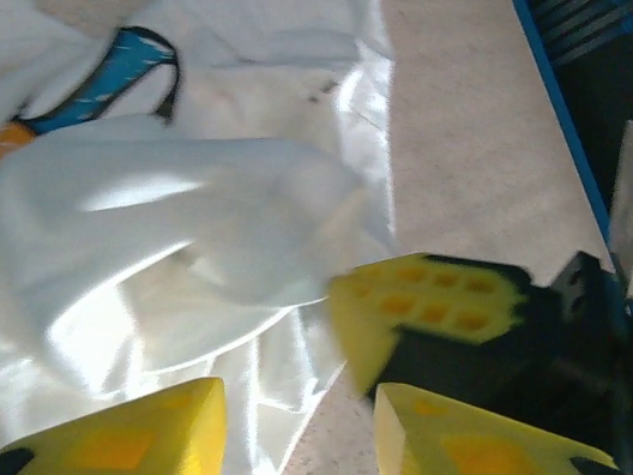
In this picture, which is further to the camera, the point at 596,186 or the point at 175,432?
the point at 596,186

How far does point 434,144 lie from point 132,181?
0.354m

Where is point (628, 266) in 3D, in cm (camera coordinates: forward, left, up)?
(12.7, -8.3, -0.8)

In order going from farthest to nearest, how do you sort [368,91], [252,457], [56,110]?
[368,91] > [252,457] > [56,110]

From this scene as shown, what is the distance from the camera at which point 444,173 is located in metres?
0.473

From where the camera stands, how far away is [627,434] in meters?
0.126

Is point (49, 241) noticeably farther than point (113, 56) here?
No

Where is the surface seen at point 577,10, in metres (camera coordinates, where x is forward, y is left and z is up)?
(0.592, -0.326, 0.284)

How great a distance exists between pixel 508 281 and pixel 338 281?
2.36 inches

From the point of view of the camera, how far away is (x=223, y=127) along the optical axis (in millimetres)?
349

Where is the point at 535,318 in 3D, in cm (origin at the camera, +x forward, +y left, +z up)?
(14.8, -6.8, -2.5)

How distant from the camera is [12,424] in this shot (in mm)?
197

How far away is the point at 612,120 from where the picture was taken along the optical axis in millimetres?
599

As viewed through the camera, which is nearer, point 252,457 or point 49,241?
point 49,241

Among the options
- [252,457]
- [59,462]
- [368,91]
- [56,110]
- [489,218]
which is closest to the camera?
[59,462]

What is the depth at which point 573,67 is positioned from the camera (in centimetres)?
61.5

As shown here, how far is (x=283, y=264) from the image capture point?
188mm

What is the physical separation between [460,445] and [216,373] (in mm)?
226

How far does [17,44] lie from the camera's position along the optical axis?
290mm

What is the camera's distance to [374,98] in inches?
16.07

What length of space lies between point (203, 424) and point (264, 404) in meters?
0.248

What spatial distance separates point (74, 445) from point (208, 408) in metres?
0.021

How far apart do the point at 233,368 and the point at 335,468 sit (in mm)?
133
